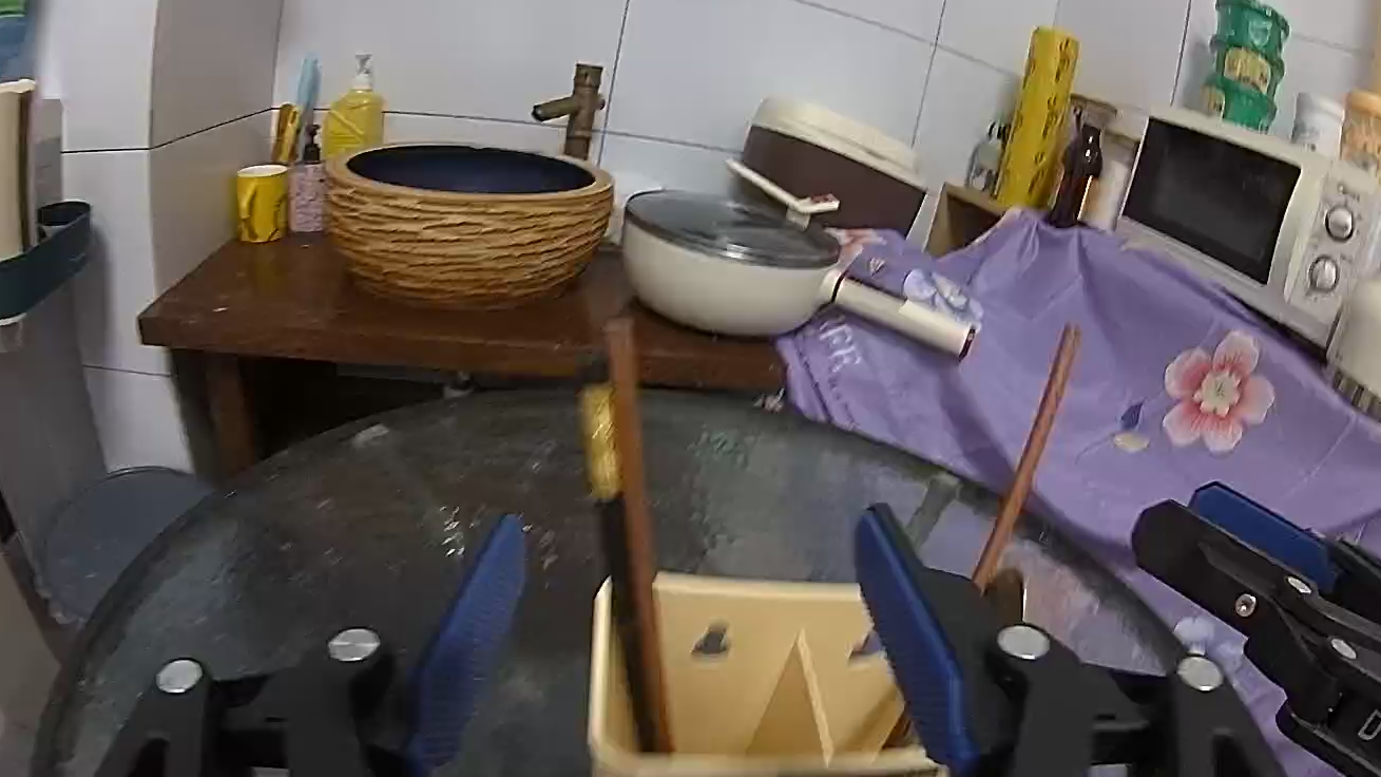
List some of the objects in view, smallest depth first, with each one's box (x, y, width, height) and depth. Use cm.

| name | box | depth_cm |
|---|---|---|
| brown wooden chopstick | [605, 316, 68, 437] | 18.5 |
| brown wooden chopstick | [972, 323, 108, 267] | 20.8 |
| brown woven basin | [326, 144, 288, 163] | 64.0 |
| white frying pan | [622, 160, 351, 197] | 71.8 |
| yellow mug | [235, 164, 54, 80] | 77.8 |
| yellow soap bottle | [320, 54, 64, 108] | 86.8 |
| brown rice cooker | [742, 98, 184, 135] | 90.5 |

